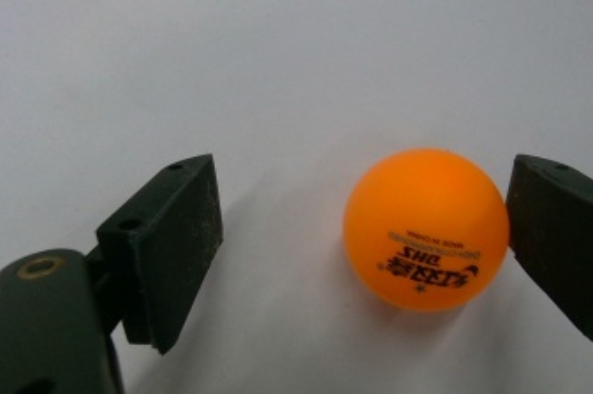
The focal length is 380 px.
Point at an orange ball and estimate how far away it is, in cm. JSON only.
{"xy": [424, 229], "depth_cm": 7.7}
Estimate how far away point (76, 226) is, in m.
0.106
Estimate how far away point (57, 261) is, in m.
0.067
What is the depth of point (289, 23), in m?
0.141
